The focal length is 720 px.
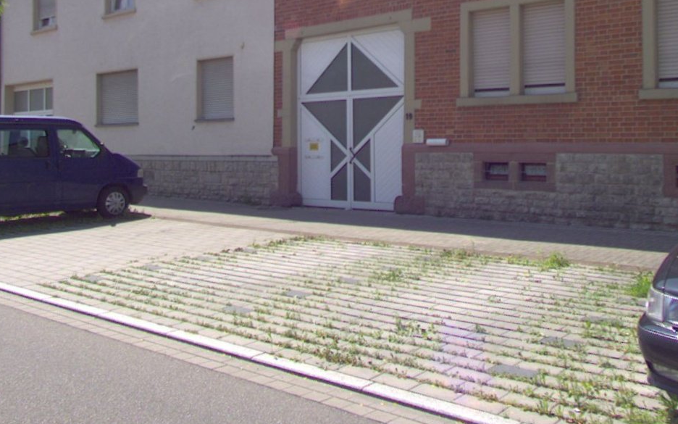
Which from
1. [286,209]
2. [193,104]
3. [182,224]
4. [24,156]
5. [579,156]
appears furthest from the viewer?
[193,104]

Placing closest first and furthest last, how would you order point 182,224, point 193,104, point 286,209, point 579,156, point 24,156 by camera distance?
point 579,156, point 182,224, point 24,156, point 286,209, point 193,104

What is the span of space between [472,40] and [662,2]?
320cm

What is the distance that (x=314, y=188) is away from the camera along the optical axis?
15.7 m

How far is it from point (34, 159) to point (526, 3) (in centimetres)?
891

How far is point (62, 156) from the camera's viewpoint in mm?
12875

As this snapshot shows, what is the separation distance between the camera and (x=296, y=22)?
1542cm

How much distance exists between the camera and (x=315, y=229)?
1182cm

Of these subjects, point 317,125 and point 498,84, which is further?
point 317,125

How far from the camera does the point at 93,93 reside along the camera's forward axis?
20.5 m

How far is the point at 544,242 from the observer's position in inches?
393

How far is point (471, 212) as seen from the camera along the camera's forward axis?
1292 centimetres

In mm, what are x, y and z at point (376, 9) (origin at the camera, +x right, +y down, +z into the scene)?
(739, -3888, 14015)

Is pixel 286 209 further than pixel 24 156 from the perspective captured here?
Yes

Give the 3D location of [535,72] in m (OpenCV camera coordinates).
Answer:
(3.34, -2.31, 12.19)

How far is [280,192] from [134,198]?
3274 mm

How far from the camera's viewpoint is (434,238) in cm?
1045

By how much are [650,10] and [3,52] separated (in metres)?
20.9

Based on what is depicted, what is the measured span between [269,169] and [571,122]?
6911 millimetres

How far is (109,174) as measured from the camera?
1353cm

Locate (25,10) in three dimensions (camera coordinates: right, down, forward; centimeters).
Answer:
(-1025, -636, 2280)

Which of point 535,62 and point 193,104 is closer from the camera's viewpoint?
point 535,62

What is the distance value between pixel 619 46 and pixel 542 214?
2876 millimetres
